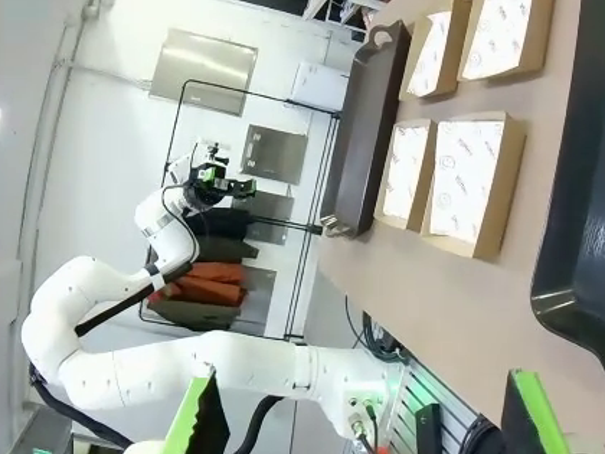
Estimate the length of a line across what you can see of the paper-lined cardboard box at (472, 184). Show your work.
Physical span ~ 15.1 cm
Edge pixels: (462, 254), (484, 112)
Apparent span = sqrt((484 - 462)**2 + (254 - 112)**2) = 144 px
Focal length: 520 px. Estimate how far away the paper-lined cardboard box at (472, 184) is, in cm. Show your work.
Depth = focal length * physical span / apparent span = 520 * 15.1 / 144 = 54.5 cm
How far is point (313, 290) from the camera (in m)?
4.384
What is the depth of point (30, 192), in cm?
340.8
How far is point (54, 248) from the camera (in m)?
3.750
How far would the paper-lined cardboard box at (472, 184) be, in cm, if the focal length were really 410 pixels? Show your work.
Depth = focal length * physical span / apparent span = 410 * 15.1 / 144 = 43.0 cm
